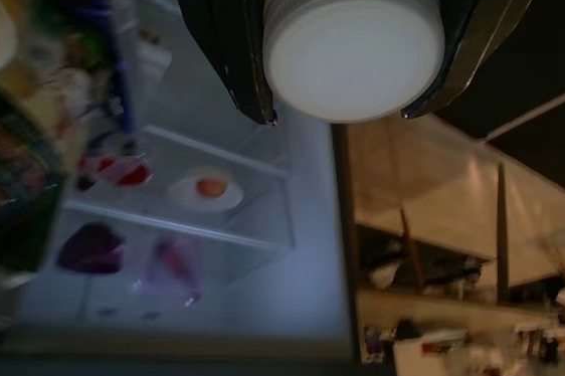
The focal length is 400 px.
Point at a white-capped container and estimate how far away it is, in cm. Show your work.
Position in the image: (353, 49)
Opposite edges: (265, 23), (440, 23)
Size in the image = 440 - 265 = 175 px
Real size ~ 3.0 cm
Distance = focal length * real size / size in the image = 400 * 3.0 / 175 = 6.9 cm
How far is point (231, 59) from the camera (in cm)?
7.8
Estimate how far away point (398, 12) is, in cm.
6.5
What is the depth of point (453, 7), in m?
0.07
